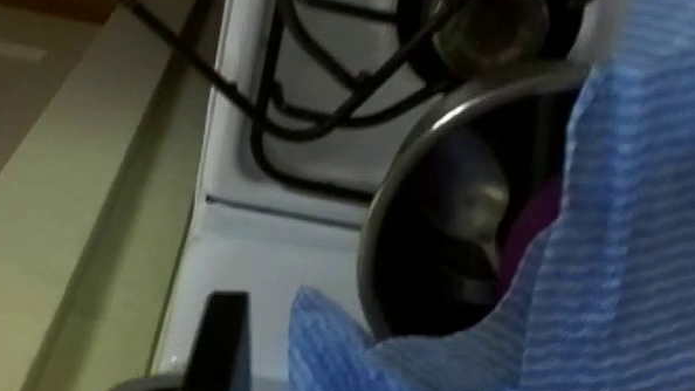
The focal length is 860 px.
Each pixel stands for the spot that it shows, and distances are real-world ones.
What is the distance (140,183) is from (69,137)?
0.078 meters

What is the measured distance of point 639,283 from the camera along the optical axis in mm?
322

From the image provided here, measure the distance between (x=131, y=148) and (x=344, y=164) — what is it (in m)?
0.331

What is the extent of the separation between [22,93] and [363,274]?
0.863 metres

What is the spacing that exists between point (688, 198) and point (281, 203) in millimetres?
237

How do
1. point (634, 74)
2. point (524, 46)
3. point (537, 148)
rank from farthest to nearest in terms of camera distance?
point (524, 46) > point (537, 148) > point (634, 74)

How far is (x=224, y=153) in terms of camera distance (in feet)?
1.571

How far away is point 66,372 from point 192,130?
0.357 meters

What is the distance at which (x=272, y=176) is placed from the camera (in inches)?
19.09

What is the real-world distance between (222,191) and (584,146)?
242 mm

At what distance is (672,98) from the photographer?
314 mm

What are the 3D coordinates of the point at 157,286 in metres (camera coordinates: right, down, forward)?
(-0.137, 0.065, 0.608)

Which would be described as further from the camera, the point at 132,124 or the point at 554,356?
the point at 132,124

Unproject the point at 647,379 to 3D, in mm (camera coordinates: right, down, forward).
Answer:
(114, 71, 330)

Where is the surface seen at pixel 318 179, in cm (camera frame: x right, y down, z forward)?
(-1.7, -0.9, 49.2)

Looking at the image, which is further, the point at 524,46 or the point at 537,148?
the point at 524,46

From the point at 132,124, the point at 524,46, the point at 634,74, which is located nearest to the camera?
the point at 634,74

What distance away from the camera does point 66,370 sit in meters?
0.515

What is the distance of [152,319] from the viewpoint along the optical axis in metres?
0.576

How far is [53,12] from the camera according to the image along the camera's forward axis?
4.427 ft

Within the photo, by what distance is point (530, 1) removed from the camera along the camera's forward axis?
0.453 m

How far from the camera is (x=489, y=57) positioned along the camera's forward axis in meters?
0.463

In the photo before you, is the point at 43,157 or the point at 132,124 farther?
the point at 132,124
